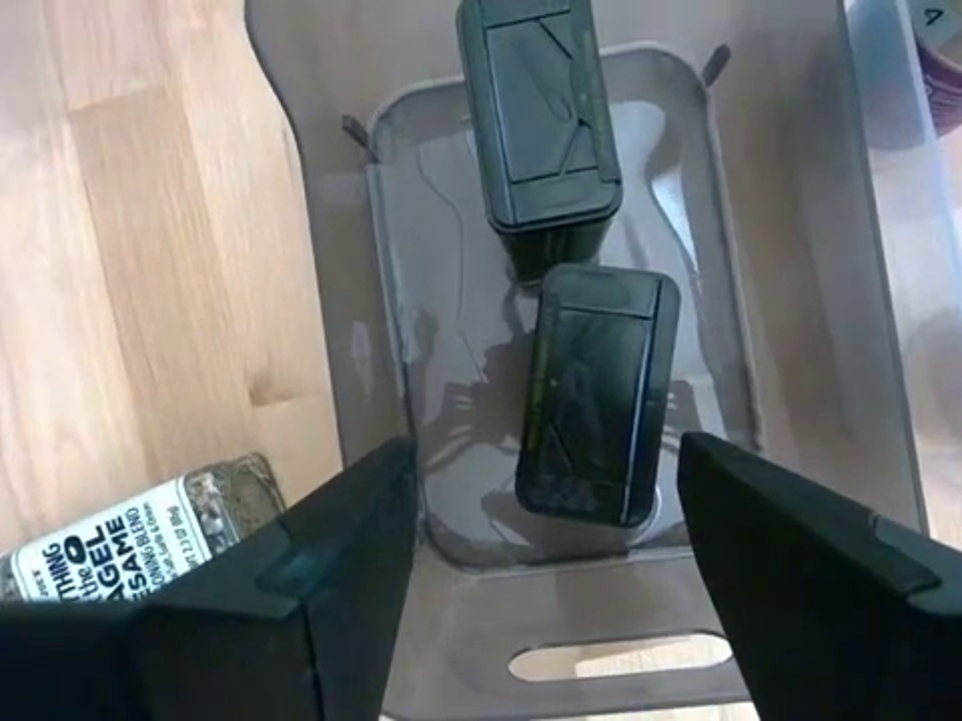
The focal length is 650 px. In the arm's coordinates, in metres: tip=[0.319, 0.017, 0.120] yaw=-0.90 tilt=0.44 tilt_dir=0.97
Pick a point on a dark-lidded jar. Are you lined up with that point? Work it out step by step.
Dark-lidded jar: pixel (117, 553)
Going straight down, the gripper lands at: (546, 456)
Error right in the picture ≈ -0.135 m
Error up in the picture ≈ -0.036 m
Picture right, in the arm's axes = (cos(yaw), sin(yaw)) = (cos(-0.90), sin(-0.90)) = (0.622, -0.783)
Picture up, in the arm's axes = (-sin(yaw), cos(yaw)) = (0.783, 0.622)
Move = error right × picture right + error up × picture up = -0.135 × (0.622, -0.783) + (-0.036) × (0.783, 0.622) = (-0.112, 0.083) m
Target = tip + move = (0.319, 0.017) + (-0.112, 0.083) = (0.207, 0.100) m
Distance to move = √((-0.112)² + 0.083²) = 0.139 m
Lined up (within 0.02 m)? 0.139 ≥ 0.02, so no
